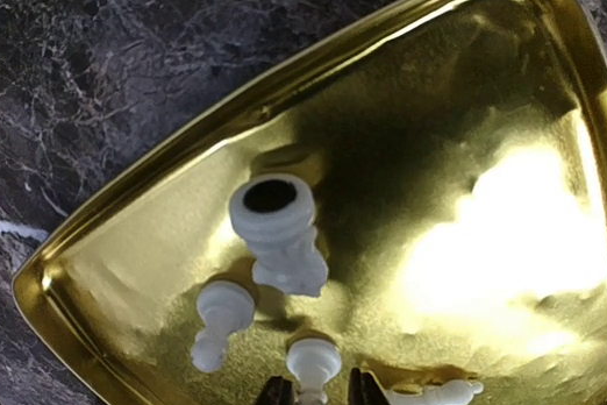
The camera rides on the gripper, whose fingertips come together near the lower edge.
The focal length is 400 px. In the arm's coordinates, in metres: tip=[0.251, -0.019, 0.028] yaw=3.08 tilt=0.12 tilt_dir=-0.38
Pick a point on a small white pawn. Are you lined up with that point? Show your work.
Small white pawn: at (313, 363)
Going straight down, the gripper lands at: (326, 353)
Gap right in the image ≈ -0.003 m
Gap up in the image ≈ -0.002 m
Image right, in the arm's axes = (cos(yaw), sin(yaw)) = (cos(3.08), sin(3.08)) = (-0.998, 0.062)
Image up, in the arm's axes = (-sin(yaw), cos(yaw)) = (-0.062, -0.998)
Move = gap right * image right + gap up * image up = -0.003 * (-0.998, 0.062) + (-0.002) * (-0.062, -0.998) = (0.003, 0.002) m
Goal = tip + move = (0.251, -0.019) + (0.003, 0.002) = (0.254, -0.017) m
Length of the move = sqrt(0.003^2 + 0.002^2) = 0.004 m
Lined up (within 0.02 m)? 0.004 < 0.02, so yes
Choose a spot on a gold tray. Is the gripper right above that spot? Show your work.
Gold tray: at (601, 130)
Going straight down, the gripper lands at: (326, 353)
Gap right in the image ≈ 0.061 m
Gap up in the image ≈ 0.067 m
Image right, in the arm's axes = (cos(yaw), sin(yaw)) = (cos(3.08), sin(3.08)) = (-0.998, 0.062)
Image up, in the arm's axes = (-sin(yaw), cos(yaw)) = (-0.062, -0.998)
Move = gap right * image right + gap up * image up = 0.061 * (-0.998, 0.062) + 0.067 * (-0.062, -0.998) = (-0.065, -0.063) m
Goal = tip + move = (0.251, -0.019) + (-0.065, -0.063) = (0.186, -0.082) m
Length of the move = sqrt((-0.065)^2 + (-0.063)^2) = 0.091 m
Lined up (within 0.02 m)? 0.091 >= 0.02, so no
